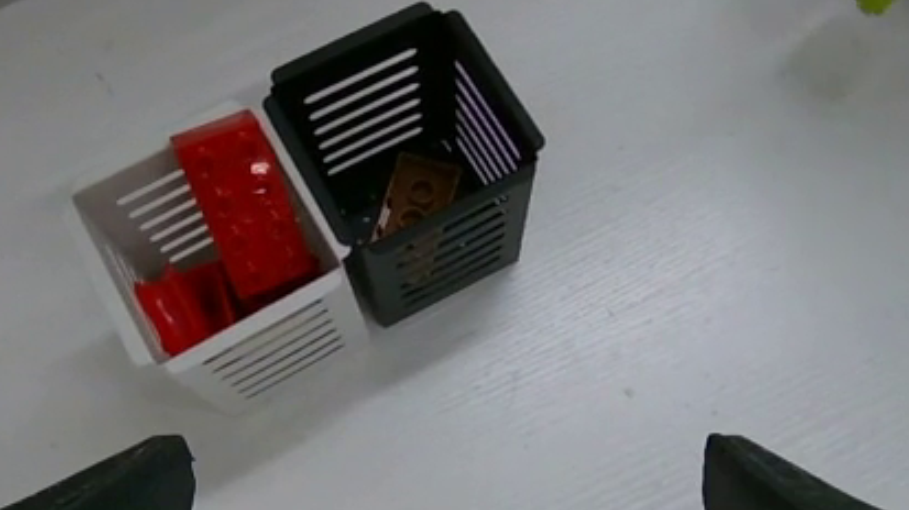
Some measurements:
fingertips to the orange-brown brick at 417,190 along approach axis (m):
0.248
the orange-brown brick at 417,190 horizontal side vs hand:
left
